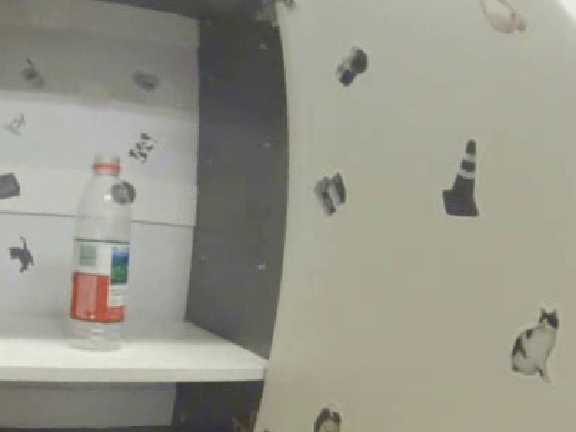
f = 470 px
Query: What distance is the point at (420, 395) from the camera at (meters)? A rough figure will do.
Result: 0.32 m or so.
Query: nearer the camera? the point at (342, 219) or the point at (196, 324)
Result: Closer: the point at (342, 219)
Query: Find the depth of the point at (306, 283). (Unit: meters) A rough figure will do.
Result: About 0.48 m from the camera.
